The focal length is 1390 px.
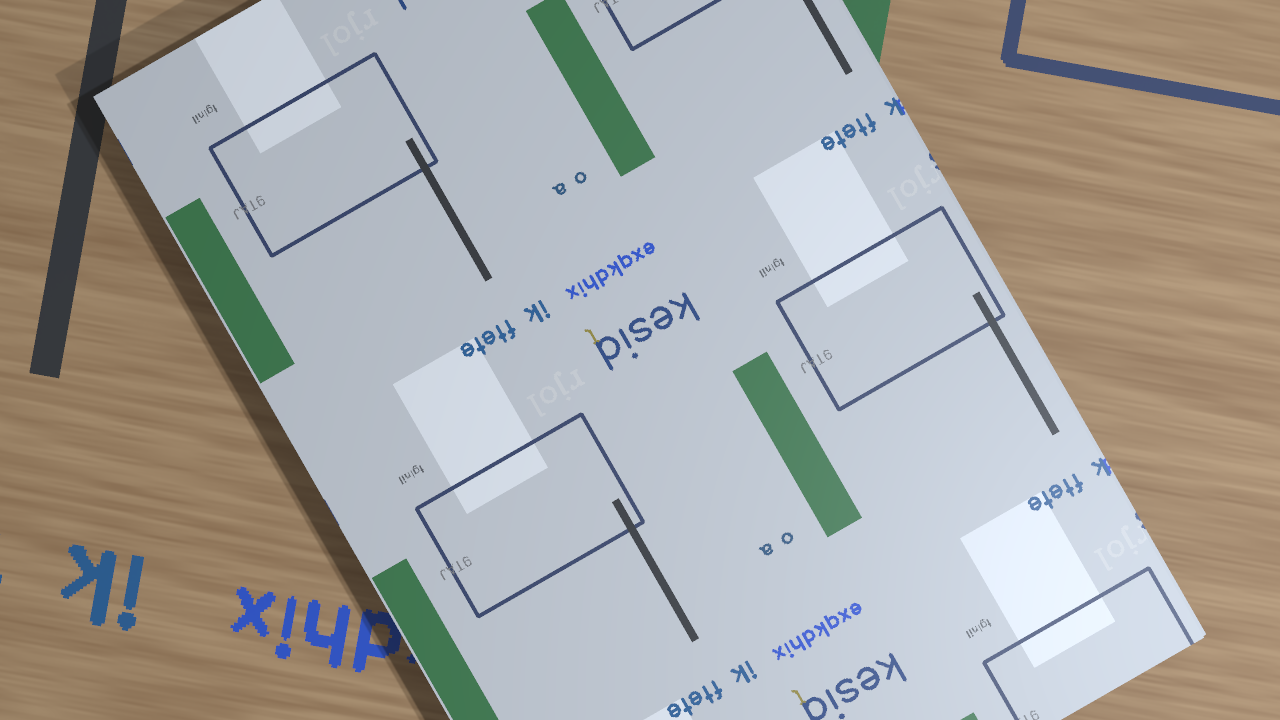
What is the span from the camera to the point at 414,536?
300mm

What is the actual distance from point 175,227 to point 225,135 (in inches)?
0.89

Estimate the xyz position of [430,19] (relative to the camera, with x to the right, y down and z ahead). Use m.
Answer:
(-0.045, -0.073, 0.300)

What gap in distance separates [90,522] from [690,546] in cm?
14.1

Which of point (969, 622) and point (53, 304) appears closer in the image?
point (969, 622)

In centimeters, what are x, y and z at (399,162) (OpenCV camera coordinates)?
(-5.2, -4.3, 30.0)

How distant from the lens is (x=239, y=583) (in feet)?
1.06

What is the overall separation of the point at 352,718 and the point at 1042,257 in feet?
0.64

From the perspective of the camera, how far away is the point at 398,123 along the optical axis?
30.0cm

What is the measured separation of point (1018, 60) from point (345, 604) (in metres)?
0.20

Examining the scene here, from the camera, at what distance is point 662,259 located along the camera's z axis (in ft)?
0.98

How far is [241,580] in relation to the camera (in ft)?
1.06

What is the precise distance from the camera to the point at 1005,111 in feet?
1.07

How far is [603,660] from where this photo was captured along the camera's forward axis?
0.984 ft

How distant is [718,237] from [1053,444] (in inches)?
3.34

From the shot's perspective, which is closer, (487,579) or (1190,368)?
(487,579)

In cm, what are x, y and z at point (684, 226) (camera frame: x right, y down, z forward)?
(1.0, -2.9, 30.0)

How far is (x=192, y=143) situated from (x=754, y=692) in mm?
169

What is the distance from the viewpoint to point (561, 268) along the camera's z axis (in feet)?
0.98

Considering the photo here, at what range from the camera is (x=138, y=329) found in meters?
0.33
